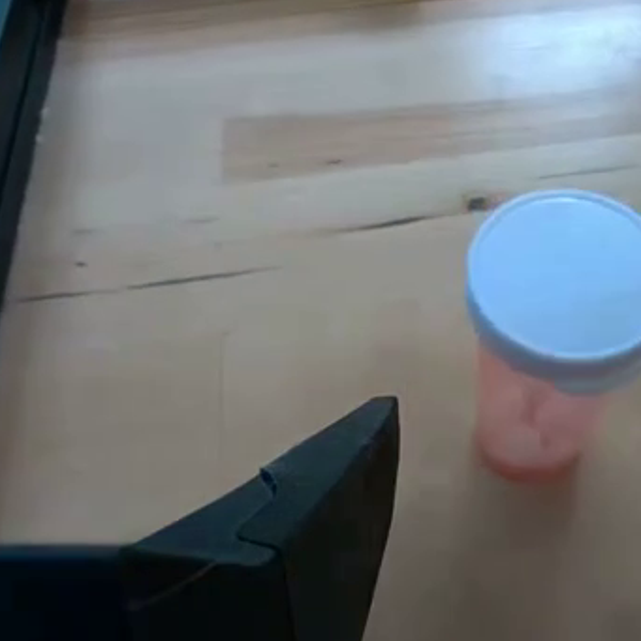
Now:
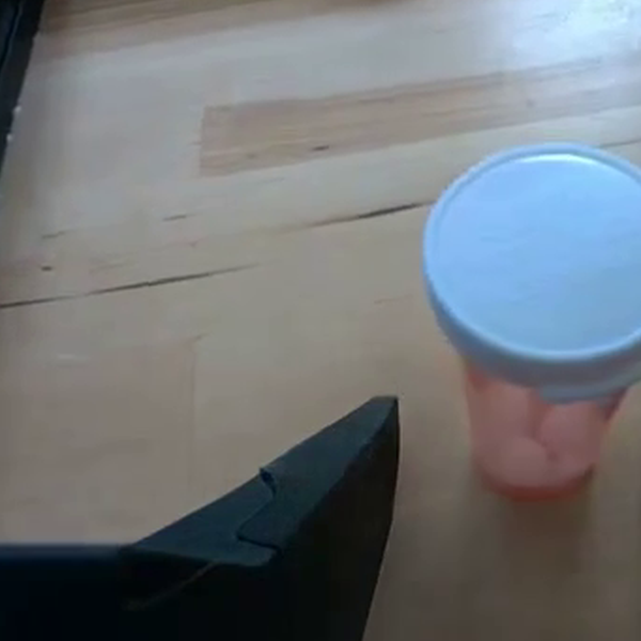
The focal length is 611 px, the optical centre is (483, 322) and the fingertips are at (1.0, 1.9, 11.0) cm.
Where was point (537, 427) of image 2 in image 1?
[533, 415]
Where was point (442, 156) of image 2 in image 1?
[448, 175]
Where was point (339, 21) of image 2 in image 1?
[350, 42]
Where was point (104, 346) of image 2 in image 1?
[137, 337]
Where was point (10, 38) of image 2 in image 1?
[37, 42]
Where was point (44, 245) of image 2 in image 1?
[75, 241]
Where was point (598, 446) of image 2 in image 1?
[586, 433]
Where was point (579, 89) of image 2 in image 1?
[570, 118]
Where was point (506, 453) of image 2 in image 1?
[508, 438]
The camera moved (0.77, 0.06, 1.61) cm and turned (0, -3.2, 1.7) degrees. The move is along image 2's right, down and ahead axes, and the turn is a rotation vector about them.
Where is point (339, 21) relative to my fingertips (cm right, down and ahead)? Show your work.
In image 1: (350, 42)
Lens distortion: small
With the camera's turn undone = (350, 42) rotated by (0, 3.2, -1.7) degrees = (377, 49)
Parallax in x = 377 - 339 = 38 px
Pixels from centre = 377 - 483 = -106 px
Depth = (focal length · move right - pixels from centre · move ahead) / parallax = (611 · 0.77 - (-106) · 1.61) / 38 = (470.47 - (-170.66)) / 38 = 641.13 / 38 = 16.9 cm
Right of the camera = (x - centre x) · depth / focal length = (339 - 483) · 16.9 / 611 = -4.0 cm
Down from the camera = (y - centre y) · depth / focal length = (21 - 322) · 16.9 / 611 = -8.3 cm
Offset = (right, down, depth) - fingertips = (-4.0, -8.3, 16.9) - (1.0, 1.9, 11.0) = (-5.0, -10.2, 5.9) cm
Is that point where the fingertips would close? no
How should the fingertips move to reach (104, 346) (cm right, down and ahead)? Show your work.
In image 1: (137, 337)
Lens distortion: small
With the camera's turn undone = (137, 337) rotated by (0, 3.2, -1.7) degrees = (181, 346)
Parallax in x = 181 - 104 = 77 px
Pixels from centre = 181 - 483 = -302 px
Depth = (focal length · move right - pixels from centre · move ahead) / parallax = (611 · 0.77 - (-302) · 1.61) / 77 = (470.47 - (-486.22)) / 77 = 956.69 / 77 = 12.4 cm
Right of the camera = (x - centre x) · depth / focal length = (104 - 483) · 12.4 / 611 = -7.7 cm
Down from the camera = (y - centre y) · depth / focal length = (346 - 322) · 12.4 / 611 = 0.5 cm
Offset = (right, down, depth) - fingertips = (-7.7, 0.5, 12.4) - (1.0, 1.9, 11.0) = (-8.7, -1.4, 1.4) cm
Is that point where the fingertips would close? no
